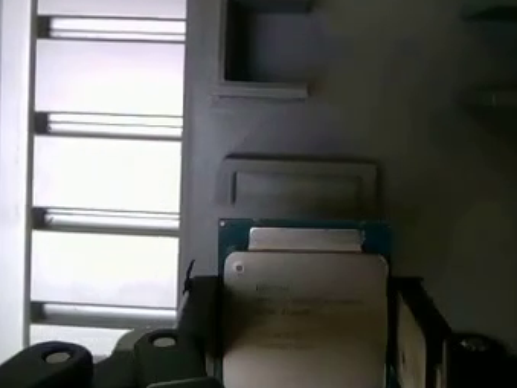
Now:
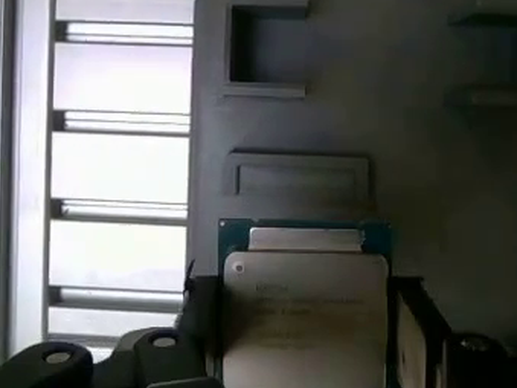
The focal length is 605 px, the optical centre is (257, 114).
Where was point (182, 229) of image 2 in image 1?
[173, 240]
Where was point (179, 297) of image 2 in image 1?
[167, 309]
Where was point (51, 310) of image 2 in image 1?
[32, 327]
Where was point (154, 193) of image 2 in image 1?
[144, 201]
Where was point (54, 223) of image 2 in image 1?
[36, 234]
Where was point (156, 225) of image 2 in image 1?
[145, 235]
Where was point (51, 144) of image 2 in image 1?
[32, 149]
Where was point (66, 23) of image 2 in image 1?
[49, 18]
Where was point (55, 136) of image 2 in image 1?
[38, 140]
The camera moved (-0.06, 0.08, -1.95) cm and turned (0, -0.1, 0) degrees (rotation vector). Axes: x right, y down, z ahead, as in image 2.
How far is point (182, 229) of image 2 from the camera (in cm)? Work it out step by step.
Match in image 1: (173, 240)
Lens distortion: small
Without the rotation = (173, 240) rotated by (0, 0.1, 0) degrees = (174, 240)
Disparity in y = 240 − 229 = 11 px
Pixels from centre = 240 − 114 = 126 px
Depth = (focal length × move down − pixels from centre × move ahead) / disparity = (605 × 0.08 − 126 × (-1.95)) / 11 = (48.4 − (-245.7)) / 11 = 294.1 / 11 = 26.7 cm
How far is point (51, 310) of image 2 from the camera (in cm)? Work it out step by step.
Match in image 1: (32, 327)
Lens distortion: small
Without the rotation = (32, 327) rotated by (0, 0.1, 0) degrees = (33, 327)
Disparity in x = 33 − 51 = -18 px
Pixels from centre = 33 − 257 = -224 px
Depth = (focal length × move right − pixels from centre × move ahead) / disparity = (605 × (-0.06) − (-224) × (-1.95)) / (-18) = (-36.3 − 436.8) / (-18) = -473.1 / (-18) = 26.3 cm
